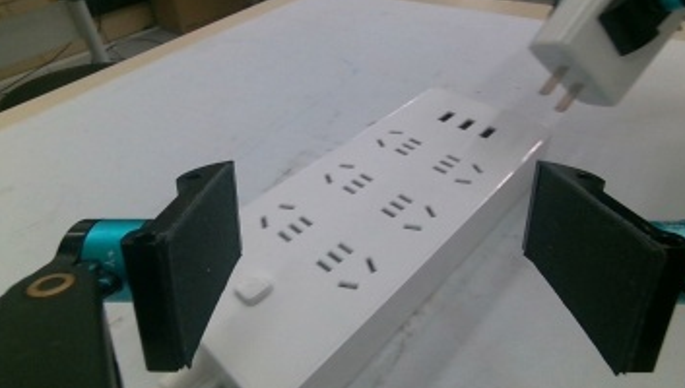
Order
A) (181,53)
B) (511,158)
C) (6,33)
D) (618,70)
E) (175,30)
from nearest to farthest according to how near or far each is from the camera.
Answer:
1. (618,70)
2. (511,158)
3. (181,53)
4. (6,33)
5. (175,30)

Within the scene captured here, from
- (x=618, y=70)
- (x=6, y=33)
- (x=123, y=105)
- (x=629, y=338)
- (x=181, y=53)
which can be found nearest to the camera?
(x=629, y=338)

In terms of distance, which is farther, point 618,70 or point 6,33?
point 6,33

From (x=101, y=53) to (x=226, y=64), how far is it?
1.546 m

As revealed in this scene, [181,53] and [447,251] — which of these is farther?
[181,53]

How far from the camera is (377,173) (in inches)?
8.67

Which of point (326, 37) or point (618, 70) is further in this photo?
point (326, 37)

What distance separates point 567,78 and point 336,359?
0.547ft

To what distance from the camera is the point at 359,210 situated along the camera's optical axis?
7.87 inches

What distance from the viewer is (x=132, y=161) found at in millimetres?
294

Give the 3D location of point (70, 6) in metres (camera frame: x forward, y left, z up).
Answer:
(1.526, 0.997, 0.688)

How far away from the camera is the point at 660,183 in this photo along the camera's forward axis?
0.245m

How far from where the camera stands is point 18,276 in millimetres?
220

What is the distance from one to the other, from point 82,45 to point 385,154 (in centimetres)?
211.5

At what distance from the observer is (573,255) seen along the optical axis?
0.089 metres

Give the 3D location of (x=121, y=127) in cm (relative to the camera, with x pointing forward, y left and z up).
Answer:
(33.1, 17.5, 5.3)

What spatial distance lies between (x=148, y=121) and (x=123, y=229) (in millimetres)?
289

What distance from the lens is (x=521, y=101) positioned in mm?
326

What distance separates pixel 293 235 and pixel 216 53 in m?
0.315

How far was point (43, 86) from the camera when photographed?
3.034 feet

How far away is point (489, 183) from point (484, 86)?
6.61 inches

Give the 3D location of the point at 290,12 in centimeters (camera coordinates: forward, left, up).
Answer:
(52.4, 6.6, 22.8)

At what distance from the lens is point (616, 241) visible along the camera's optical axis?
0.075 m
